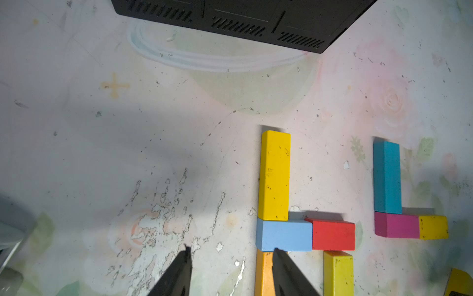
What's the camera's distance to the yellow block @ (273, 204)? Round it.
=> 7 inches
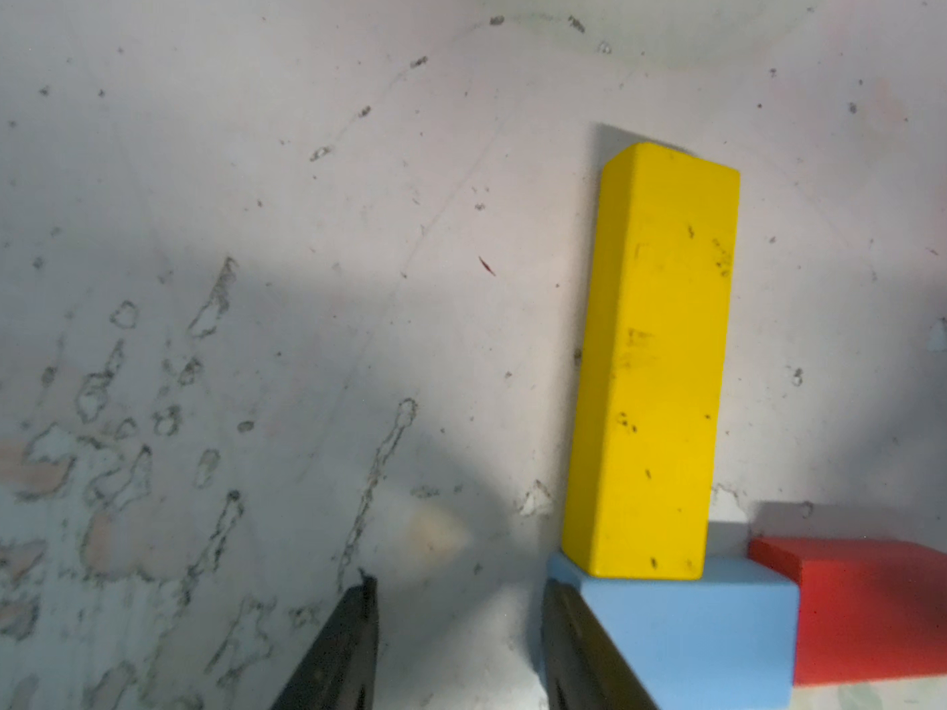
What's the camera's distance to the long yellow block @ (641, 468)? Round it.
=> 4 inches
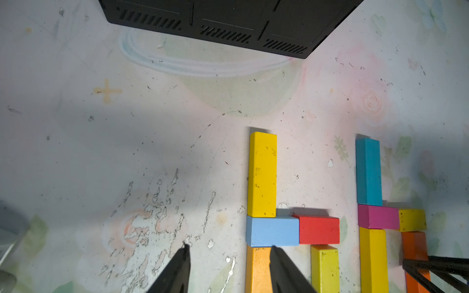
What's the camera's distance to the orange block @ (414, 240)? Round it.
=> 9 inches
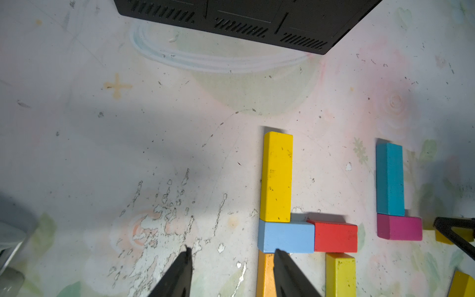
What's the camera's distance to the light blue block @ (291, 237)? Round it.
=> 7 inches
